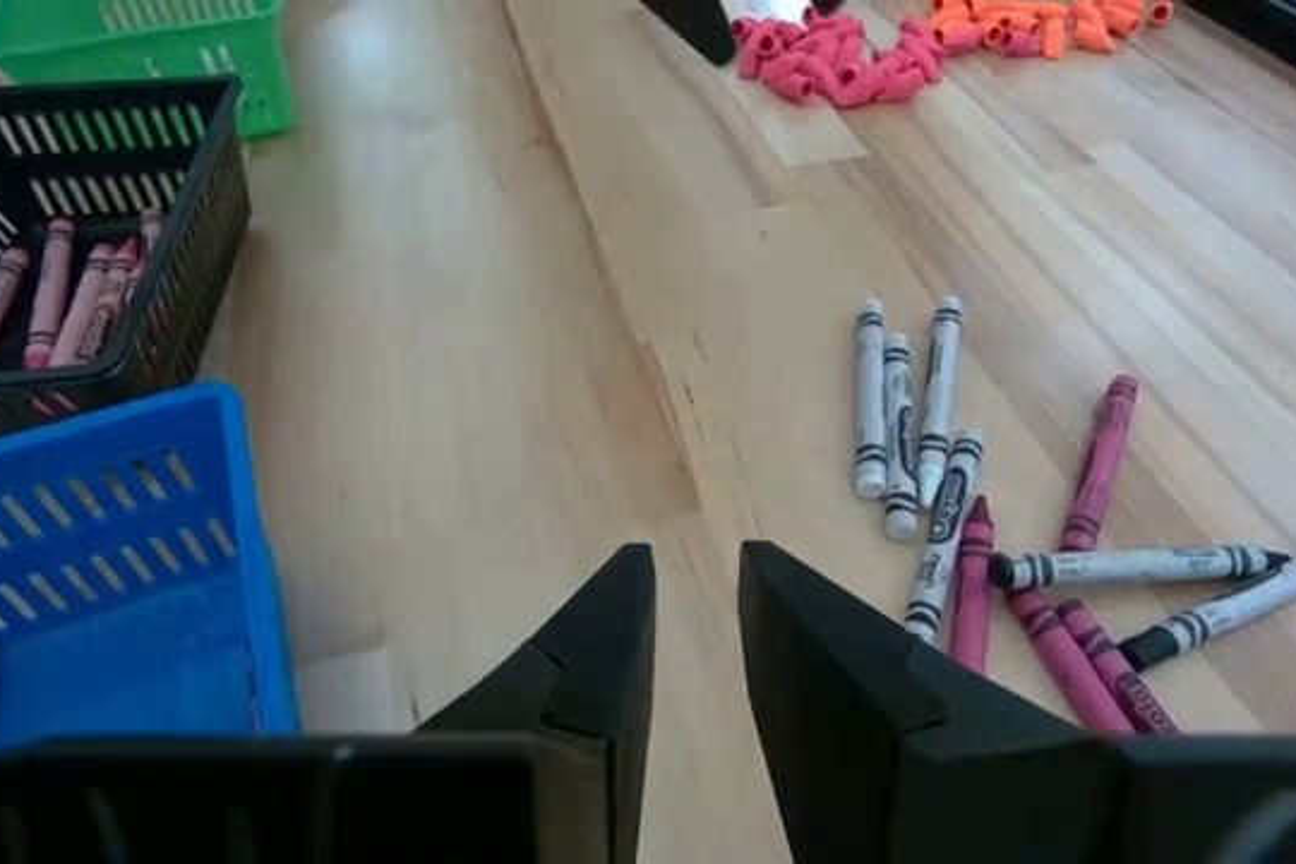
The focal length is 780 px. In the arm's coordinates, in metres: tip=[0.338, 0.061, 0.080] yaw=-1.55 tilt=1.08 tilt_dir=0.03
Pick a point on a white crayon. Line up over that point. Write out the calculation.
White crayon: at (949, 315)
Where the gripper would land: (683, 782)
Error right in the picture ≈ 0.100 m
Error up in the picture ≈ 0.154 m
Picture right, in the arm's axes = (cos(yaw), sin(yaw)) = (cos(-1.55), sin(-1.55)) = (0.021, -1.000)
Picture up, in the arm's axes = (-sin(yaw), cos(yaw)) = (1.000, 0.021)
Move = error right × picture right + error up × picture up = 0.100 × (0.021, -1.000) + 0.154 × (1.000, 0.021) = (0.156, -0.097) m
Goal = tip + move = (0.338, 0.061) + (0.156, -0.097) = (0.494, -0.036) m
Distance to move = √(0.156² + (-0.097)²) = 0.184 m
Lined up already (within 0.02 m)? 0.184 ≥ 0.02, so no
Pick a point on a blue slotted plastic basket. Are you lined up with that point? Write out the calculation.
Blue slotted plastic basket: at (68, 543)
Where the gripper would land: (683, 782)
Error right in the picture ≈ -0.148 m
Error up in the picture ≈ 0.046 m
Picture right, in the arm's axes = (cos(yaw), sin(yaw)) = (cos(-1.55), sin(-1.55)) = (0.021, -1.000)
Picture up, in the arm's axes = (-sin(yaw), cos(yaw)) = (1.000, 0.021)
Move = error right × picture right + error up × picture up = -0.148 × (0.021, -1.000) + 0.046 × (1.000, 0.021) = (0.043, 0.149) m
Goal = tip + move = (0.338, 0.061) + (0.043, 0.149) = (0.381, 0.210) m
Distance to move = √(0.043² + 0.149²) = 0.155 m
Lined up (within 0.02 m)? 0.155 ≥ 0.02, so no
